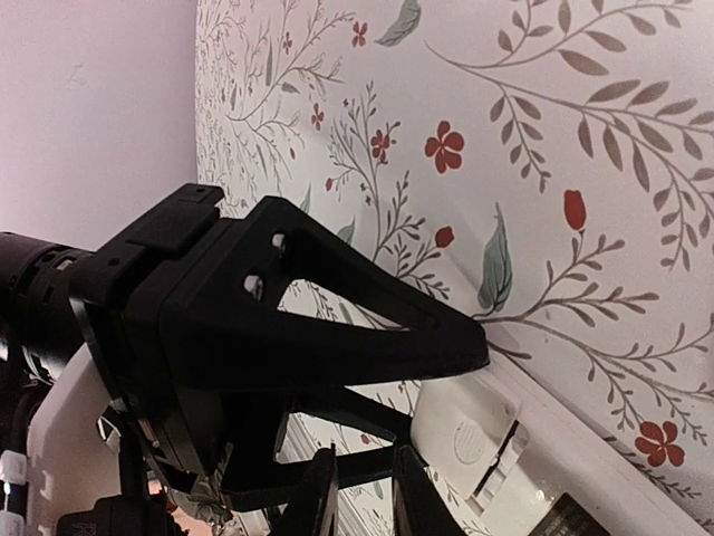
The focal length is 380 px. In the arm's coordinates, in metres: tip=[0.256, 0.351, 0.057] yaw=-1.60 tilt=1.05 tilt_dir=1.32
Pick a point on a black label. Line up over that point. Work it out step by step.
Black label: pixel (566, 519)
Going straight down, the gripper lands at: (363, 463)
Error right in the picture ≈ 0.046 m
Error up in the picture ≈ -0.008 m
Picture right, in the arm's axes = (cos(yaw), sin(yaw)) = (cos(-1.60), sin(-1.60)) = (-0.029, -1.000)
Picture up, in the arm's axes = (-sin(yaw), cos(yaw)) = (1.000, -0.029)
Move = error right · picture right + error up · picture up = 0.046 · (-0.029, -1.000) + (-0.008) · (1.000, -0.029) = (-0.009, -0.046) m
New position = tip + move = (0.256, 0.351) + (-0.009, -0.046) = (0.247, 0.305) m
Length of the move = √((-0.009)² + (-0.046)²) = 0.047 m
Lined up before moving (within 0.02 m)? 0.047 ≥ 0.02, so no
